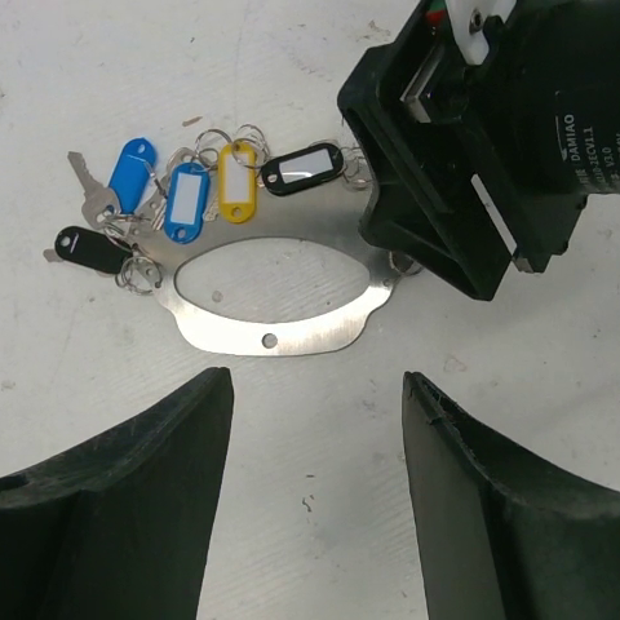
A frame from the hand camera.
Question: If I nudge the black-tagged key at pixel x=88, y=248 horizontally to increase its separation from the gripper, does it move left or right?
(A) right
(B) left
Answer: B

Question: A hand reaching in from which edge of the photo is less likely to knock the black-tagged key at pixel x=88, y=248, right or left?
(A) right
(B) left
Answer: A

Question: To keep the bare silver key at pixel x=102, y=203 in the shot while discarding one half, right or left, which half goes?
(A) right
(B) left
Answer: A

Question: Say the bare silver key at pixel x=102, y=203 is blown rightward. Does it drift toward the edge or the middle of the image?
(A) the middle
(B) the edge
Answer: A

